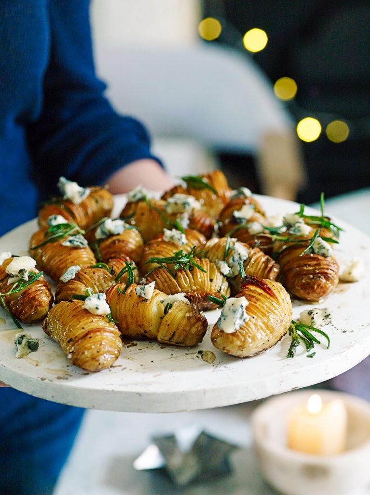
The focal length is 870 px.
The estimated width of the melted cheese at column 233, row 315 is 1.7 centimetres.
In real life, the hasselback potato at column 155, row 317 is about 6.9 centimetres long.
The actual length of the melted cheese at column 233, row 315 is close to 2.6 centimetres.
